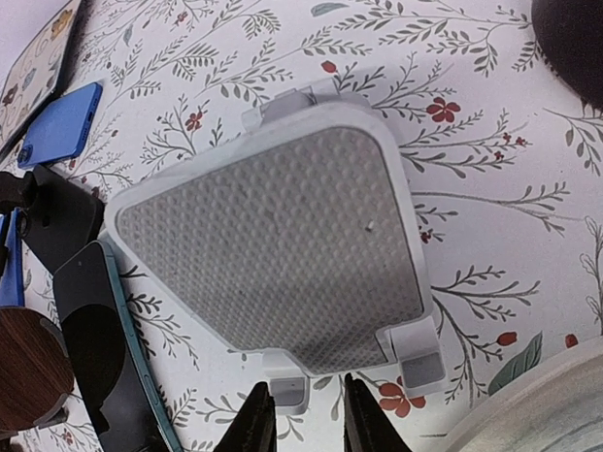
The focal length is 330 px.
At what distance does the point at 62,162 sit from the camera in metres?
0.24

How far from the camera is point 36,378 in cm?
16.0

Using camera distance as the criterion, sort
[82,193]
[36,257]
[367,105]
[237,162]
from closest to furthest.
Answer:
1. [237,162]
2. [367,105]
3. [82,193]
4. [36,257]

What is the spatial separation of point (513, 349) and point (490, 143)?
0.09 meters

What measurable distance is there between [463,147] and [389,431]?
11.6 cm

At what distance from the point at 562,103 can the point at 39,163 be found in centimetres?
39.9

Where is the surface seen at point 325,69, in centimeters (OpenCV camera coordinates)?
(1.3, -8.2, 16.0)

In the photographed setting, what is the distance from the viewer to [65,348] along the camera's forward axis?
0.595 ft

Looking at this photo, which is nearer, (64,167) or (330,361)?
(330,361)

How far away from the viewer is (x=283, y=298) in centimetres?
7.8

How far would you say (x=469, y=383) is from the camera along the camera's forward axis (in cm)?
11.1

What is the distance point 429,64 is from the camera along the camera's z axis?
142 mm

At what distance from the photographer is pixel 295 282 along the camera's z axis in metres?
0.07

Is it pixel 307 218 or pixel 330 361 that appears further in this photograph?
pixel 330 361

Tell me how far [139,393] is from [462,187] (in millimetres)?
192

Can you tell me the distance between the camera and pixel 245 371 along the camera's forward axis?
0.14 metres

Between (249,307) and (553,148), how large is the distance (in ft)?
0.46

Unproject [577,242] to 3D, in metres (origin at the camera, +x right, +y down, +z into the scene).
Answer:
(0.115, 0.007, 0.105)

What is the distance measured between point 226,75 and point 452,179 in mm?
141

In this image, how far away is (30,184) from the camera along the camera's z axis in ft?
0.71

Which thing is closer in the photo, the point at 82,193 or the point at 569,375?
the point at 569,375

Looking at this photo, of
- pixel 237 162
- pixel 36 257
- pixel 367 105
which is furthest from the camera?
pixel 36 257

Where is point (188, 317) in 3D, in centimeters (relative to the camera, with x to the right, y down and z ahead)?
(-5.8, 4.7, 16.0)
